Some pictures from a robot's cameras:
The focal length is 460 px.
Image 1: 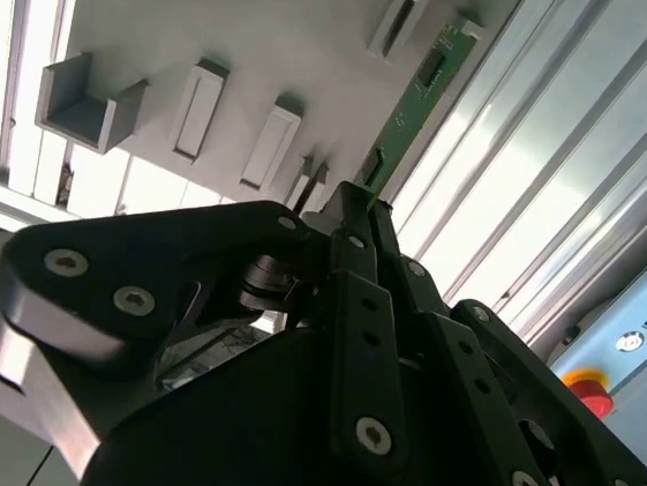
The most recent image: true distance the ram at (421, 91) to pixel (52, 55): 0.226 meters
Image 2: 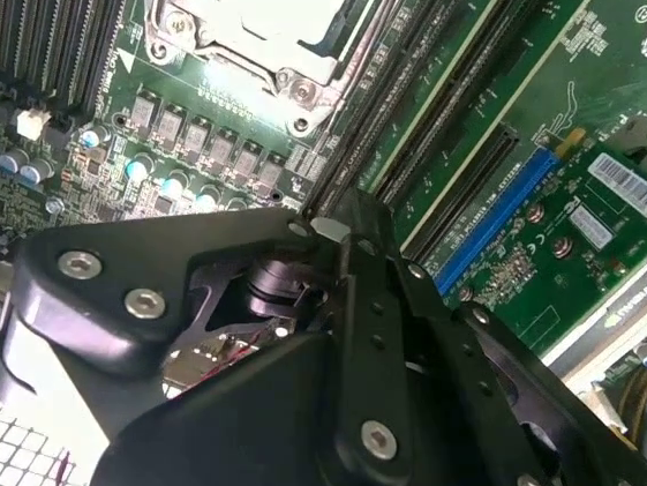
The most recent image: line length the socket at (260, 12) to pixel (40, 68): 0.084 meters
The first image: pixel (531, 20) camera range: 0.241 meters
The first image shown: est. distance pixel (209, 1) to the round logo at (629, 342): 0.336 meters
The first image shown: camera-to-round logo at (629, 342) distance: 0.303 meters
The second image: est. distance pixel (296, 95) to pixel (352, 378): 0.116 meters
